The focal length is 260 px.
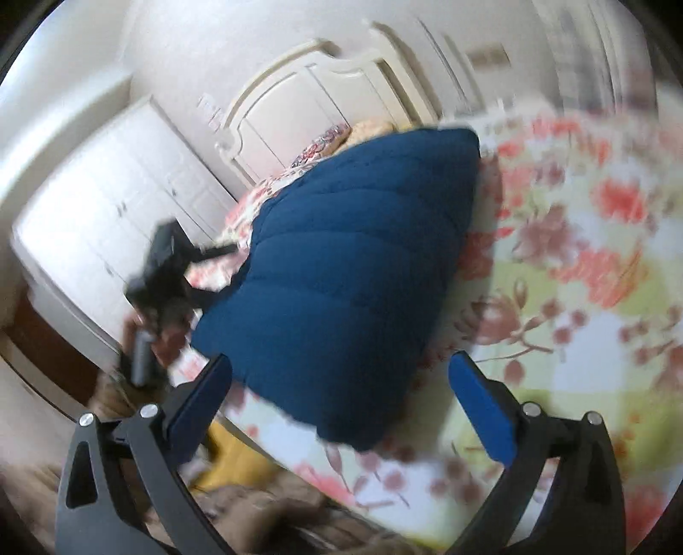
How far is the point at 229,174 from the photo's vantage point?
2.074m

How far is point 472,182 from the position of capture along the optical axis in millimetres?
253

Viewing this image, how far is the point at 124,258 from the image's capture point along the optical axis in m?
1.615

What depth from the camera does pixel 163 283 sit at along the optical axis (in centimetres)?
28.8

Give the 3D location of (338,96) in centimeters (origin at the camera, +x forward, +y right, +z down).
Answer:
(108.6, -0.8, -92.0)

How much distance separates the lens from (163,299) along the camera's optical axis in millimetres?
295

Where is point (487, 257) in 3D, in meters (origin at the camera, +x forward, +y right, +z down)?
(0.226, 0.141, -0.023)

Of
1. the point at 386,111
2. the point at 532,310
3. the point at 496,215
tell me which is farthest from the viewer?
the point at 386,111

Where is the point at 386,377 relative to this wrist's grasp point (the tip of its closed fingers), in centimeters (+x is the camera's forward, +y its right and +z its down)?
(2.6, 2.8, 2.4)

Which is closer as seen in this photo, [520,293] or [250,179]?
[520,293]

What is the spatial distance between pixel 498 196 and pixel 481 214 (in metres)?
0.039

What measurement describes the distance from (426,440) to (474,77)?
124.4 cm

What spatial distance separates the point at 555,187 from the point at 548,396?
0.775 feet

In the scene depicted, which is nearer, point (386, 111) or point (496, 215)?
point (496, 215)

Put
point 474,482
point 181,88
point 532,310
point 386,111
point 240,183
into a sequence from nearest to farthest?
point 474,482, point 532,310, point 386,111, point 181,88, point 240,183

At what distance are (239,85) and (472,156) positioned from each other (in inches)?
65.59

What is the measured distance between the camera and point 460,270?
23.6 cm

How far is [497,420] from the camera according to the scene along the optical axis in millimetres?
66

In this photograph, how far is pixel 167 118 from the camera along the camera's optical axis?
1.688m

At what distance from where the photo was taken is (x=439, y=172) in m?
0.225

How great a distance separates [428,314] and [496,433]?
0.121 meters

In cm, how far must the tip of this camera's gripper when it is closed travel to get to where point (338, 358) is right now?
2.4

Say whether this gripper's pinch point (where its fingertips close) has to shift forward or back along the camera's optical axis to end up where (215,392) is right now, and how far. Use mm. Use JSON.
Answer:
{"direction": "back", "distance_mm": 37}

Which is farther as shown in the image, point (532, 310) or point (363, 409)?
point (532, 310)

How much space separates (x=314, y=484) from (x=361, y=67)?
4.450ft

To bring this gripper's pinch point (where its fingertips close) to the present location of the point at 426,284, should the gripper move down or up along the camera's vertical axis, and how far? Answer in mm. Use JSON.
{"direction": "up", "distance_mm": 34}

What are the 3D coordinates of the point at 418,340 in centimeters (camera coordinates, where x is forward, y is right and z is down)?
(17.6, 5.5, 4.2)
